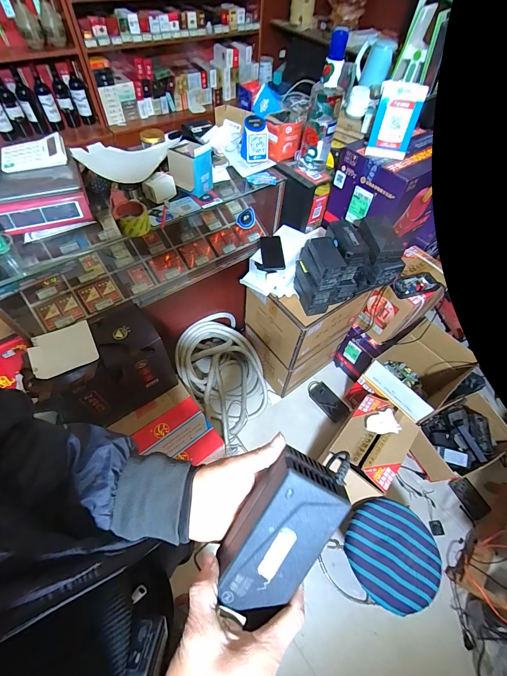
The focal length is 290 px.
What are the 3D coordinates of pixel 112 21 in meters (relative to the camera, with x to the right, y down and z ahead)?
(-0.684, -1.540, 1.397)

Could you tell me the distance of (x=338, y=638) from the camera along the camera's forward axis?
100.9cm

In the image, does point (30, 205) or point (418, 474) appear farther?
point (418, 474)

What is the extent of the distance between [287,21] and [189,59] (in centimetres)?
67.7

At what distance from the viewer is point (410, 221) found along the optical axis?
1.087 meters

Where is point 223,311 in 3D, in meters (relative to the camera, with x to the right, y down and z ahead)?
(-0.146, -0.127, 1.387)

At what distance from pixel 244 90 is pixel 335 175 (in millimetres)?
481

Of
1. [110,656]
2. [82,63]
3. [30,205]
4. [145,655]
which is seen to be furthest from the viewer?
[82,63]

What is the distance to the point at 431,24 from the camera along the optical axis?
1017mm

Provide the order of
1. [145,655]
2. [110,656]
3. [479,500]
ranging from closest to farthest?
[110,656] < [145,655] < [479,500]

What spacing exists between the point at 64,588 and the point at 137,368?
0.775 meters

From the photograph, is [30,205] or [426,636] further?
[426,636]

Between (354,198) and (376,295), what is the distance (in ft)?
1.259

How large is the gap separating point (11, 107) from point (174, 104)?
871mm

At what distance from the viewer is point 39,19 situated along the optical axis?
50.60 inches

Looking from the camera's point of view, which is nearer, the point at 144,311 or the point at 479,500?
the point at 144,311

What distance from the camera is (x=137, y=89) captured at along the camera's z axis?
1657 millimetres

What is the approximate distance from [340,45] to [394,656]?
1.912 m

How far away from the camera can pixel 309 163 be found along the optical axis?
3.418ft

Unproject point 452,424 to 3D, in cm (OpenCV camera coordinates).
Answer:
(87.5, 38.0, 126.3)

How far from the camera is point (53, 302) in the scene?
92.4 cm

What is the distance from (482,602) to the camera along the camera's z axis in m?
1.017

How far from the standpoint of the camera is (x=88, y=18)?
4.423 ft
